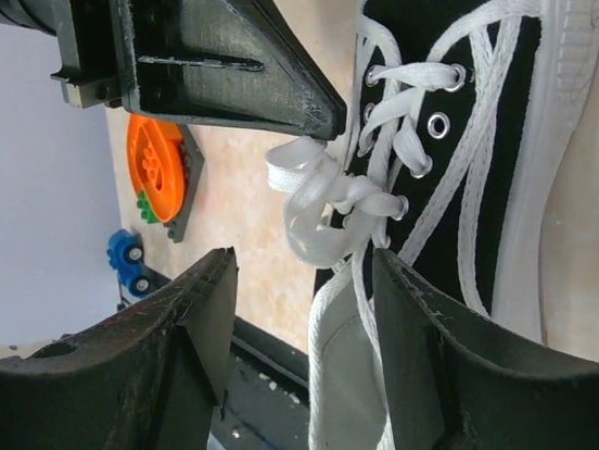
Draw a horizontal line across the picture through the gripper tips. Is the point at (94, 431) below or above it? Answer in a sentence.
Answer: In the picture, the point at (94, 431) is below the gripper tips.
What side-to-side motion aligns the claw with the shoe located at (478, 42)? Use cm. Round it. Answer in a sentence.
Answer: It's 5 centimeters to the right.
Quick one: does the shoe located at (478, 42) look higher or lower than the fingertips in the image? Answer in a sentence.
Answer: In the image, the shoe located at (478, 42) appears higher than the fingertips.
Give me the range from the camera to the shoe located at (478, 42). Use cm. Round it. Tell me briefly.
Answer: About 14 centimeters.
